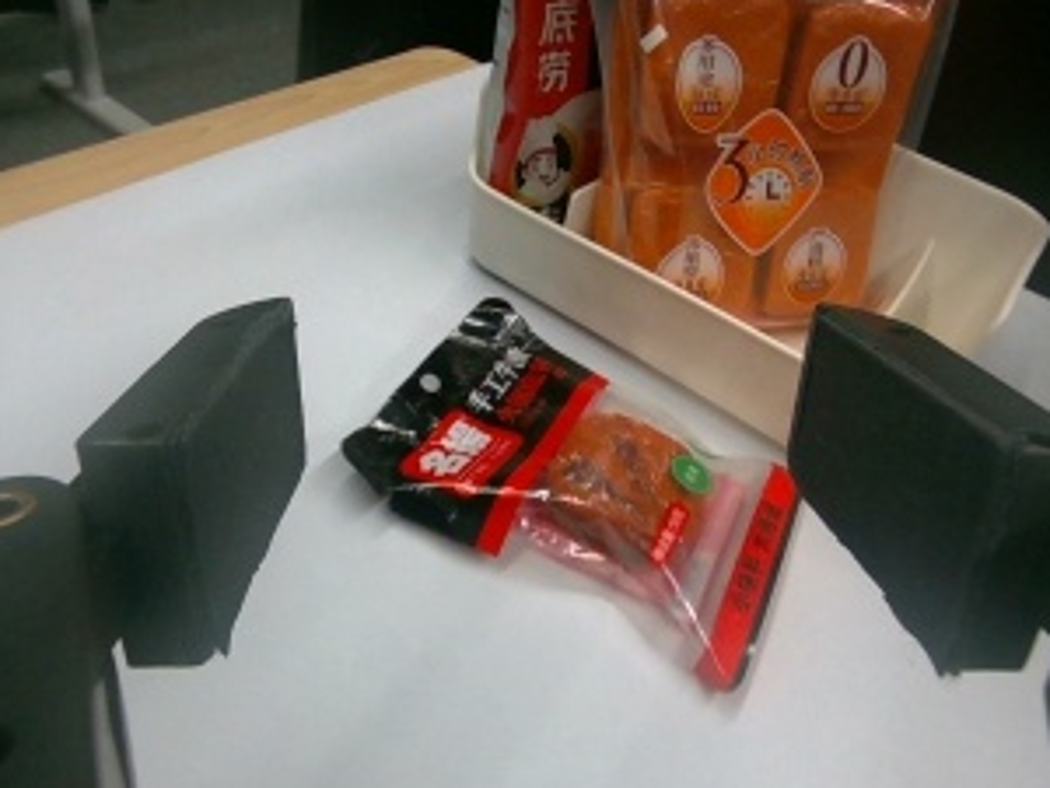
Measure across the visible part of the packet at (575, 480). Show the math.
Real size ≈ 15.4 cm
Endpoints: (407, 381), (769, 595)
Apparent size = √((769 − 407)² + (595 − 381)²) = 421 px
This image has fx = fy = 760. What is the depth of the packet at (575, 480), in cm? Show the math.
Depth = focal length × real size ÷ apparent size = 760 × 15.4 ÷ 421 = 27.8 cm
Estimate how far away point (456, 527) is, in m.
0.262
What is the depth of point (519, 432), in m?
0.293
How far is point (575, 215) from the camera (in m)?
0.338
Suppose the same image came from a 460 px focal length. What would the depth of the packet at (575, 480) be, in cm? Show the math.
Depth = focal length × real size ÷ apparent size = 460 × 15.4 ÷ 421 = 16.8 cm
